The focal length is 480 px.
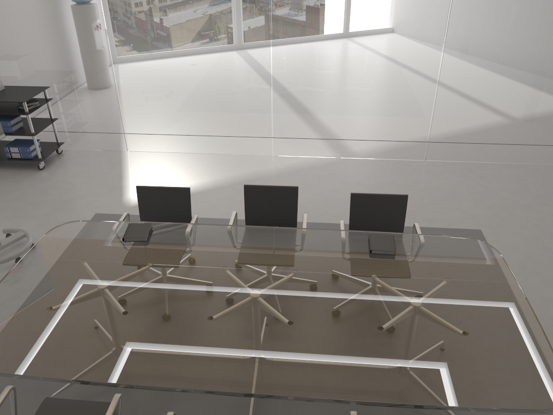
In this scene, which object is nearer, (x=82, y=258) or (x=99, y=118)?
(x=82, y=258)

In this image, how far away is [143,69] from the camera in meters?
5.61

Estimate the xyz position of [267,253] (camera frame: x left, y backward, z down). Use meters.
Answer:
(0.06, -3.06, 0.29)

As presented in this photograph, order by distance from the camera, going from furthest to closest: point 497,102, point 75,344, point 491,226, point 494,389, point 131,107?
1. point 131,107
2. point 497,102
3. point 491,226
4. point 75,344
5. point 494,389

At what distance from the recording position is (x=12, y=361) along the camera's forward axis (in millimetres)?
2324

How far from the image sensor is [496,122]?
5.55 meters

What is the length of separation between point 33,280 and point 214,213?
7.22 feet

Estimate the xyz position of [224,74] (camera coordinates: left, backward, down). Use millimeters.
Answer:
(604, -5553, -1537)

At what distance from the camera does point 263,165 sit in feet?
19.1

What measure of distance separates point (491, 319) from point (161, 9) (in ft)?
14.9

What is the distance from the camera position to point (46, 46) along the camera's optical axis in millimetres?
5573

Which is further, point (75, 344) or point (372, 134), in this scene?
point (372, 134)

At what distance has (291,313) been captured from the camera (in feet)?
8.50

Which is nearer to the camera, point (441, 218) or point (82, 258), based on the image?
point (82, 258)

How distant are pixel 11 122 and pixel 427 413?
5.24 meters

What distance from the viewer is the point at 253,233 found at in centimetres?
325

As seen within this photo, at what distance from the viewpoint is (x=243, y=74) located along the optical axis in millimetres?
5533

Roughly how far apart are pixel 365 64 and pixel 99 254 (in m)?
3.65

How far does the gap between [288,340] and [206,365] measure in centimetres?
42

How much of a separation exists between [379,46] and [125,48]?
2873 millimetres

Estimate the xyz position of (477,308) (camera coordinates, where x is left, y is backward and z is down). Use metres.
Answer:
(-1.10, -2.61, 0.55)

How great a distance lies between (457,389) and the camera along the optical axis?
2166 millimetres

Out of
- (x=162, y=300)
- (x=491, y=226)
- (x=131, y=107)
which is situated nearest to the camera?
(x=162, y=300)
